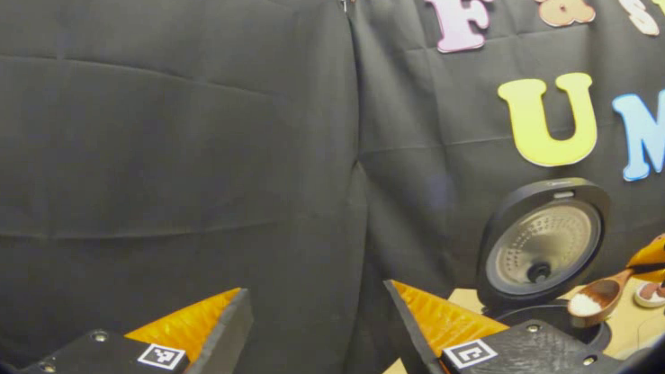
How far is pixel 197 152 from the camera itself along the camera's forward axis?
2.088ft

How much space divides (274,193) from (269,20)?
0.67 meters

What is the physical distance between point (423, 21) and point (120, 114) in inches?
44.49

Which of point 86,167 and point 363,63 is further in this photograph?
point 363,63

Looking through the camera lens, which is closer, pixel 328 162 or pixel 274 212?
pixel 274 212

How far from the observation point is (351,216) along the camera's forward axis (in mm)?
1023

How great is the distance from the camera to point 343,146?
1038 millimetres

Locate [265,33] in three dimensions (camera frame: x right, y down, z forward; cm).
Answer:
(-22.1, -56.7, 79.8)

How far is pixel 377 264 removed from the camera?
1011 mm

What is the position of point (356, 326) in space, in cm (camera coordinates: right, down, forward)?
(10.3, 64.5, 103.0)

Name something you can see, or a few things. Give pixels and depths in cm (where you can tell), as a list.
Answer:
- wooden spoon (594, 302)
- rice cooker (543, 249): 34.8 cm

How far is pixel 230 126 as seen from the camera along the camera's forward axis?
2.322ft

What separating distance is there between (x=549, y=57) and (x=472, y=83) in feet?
1.09

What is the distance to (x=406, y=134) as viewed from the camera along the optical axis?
3.215ft

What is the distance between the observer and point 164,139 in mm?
570

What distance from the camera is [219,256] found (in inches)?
26.15

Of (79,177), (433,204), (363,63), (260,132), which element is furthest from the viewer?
(363,63)

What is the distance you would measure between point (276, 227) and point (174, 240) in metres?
0.30
